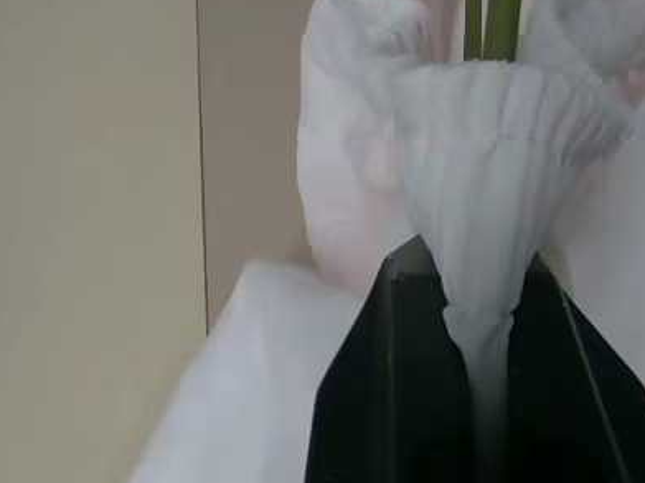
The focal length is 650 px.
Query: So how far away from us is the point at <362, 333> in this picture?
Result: 6.6 cm
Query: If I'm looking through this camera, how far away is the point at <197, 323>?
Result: 30.3 cm
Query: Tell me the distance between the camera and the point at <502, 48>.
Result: 7.4 cm
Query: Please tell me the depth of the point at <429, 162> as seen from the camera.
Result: 6.6 cm
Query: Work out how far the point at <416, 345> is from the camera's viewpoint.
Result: 6.1 cm
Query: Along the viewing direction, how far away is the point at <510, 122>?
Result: 6.2 cm
